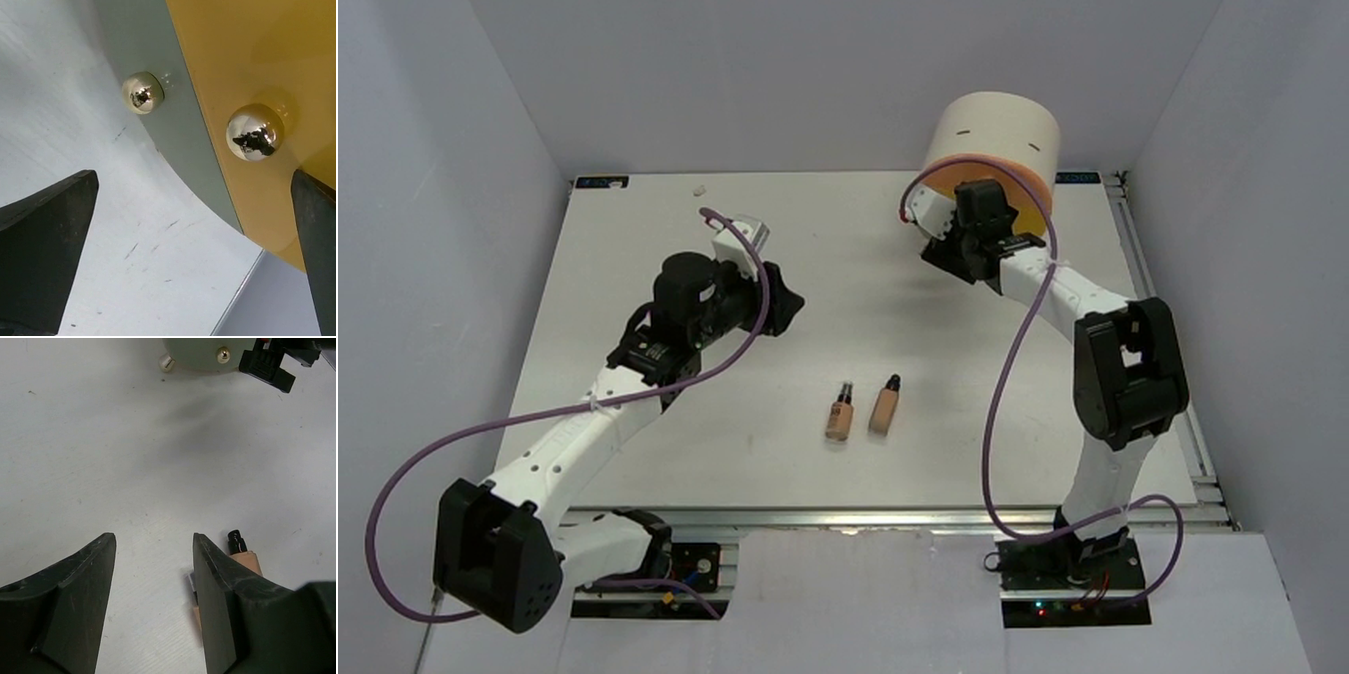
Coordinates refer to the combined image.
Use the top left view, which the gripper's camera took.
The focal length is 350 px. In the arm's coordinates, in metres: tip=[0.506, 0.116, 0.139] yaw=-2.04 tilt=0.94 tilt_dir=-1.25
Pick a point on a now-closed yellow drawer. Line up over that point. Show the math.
Now-closed yellow drawer: at (261, 37)
Where the gripper would land: (75, 128)
Offset right in the image ≈ 0.007 m
Offset up in the image ≈ 0.057 m
Image right, in the arm's axes = (cos(yaw), sin(yaw)) = (cos(-2.04), sin(-2.04)) = (-0.452, -0.892)
Image up, in the arm's axes = (-sin(yaw), cos(yaw)) = (0.892, -0.452)
Move = offset right * image right + offset up * image up = 0.007 * (-0.452, -0.892) + 0.057 * (0.892, -0.452) = (0.048, -0.032) m
Target = tip + move = (0.506, 0.116) + (0.048, -0.032) = (0.554, 0.084) m
Distance to move = sqrt(0.048^2 + (-0.032)^2) = 0.058 m
Already lined up (within 0.02 m)? 0.058 >= 0.02, so no
